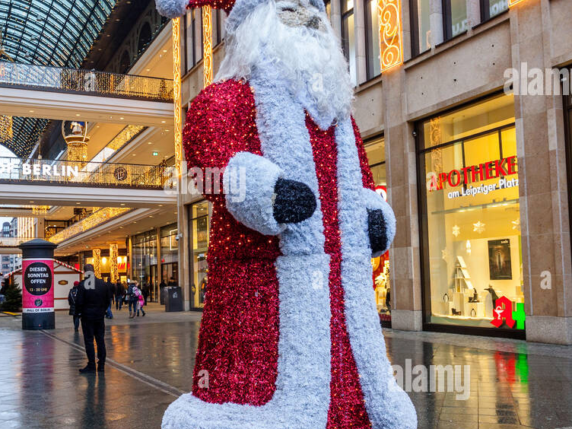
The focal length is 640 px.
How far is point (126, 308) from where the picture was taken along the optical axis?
29622 mm

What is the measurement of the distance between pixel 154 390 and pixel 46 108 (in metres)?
20.0

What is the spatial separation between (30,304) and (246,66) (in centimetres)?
1419

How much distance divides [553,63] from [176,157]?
18.5m

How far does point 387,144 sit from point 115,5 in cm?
2190

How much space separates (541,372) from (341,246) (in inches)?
181

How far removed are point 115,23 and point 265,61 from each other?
105 feet

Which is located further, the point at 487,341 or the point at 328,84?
the point at 487,341

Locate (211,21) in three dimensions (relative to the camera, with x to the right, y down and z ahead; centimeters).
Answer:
(-268, -694, 2275)

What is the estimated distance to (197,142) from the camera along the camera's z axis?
402cm

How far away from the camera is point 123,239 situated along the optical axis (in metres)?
43.8

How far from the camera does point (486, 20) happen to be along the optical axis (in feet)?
39.6

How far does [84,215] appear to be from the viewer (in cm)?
3833

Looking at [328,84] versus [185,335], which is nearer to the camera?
[328,84]

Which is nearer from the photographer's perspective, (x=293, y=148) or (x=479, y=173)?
(x=293, y=148)

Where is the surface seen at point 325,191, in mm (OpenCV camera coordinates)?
(260, -155, 4332)

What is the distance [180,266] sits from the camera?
25.7 meters

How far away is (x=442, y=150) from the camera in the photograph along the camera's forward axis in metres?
13.4

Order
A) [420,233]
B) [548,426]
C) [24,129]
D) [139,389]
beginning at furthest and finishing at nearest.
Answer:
[24,129] → [420,233] → [139,389] → [548,426]

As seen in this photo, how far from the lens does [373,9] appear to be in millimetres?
15357

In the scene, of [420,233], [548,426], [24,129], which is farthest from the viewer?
[24,129]

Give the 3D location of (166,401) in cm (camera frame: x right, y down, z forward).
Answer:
(-117, 184, 612)

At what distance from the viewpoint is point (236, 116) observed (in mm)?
4121
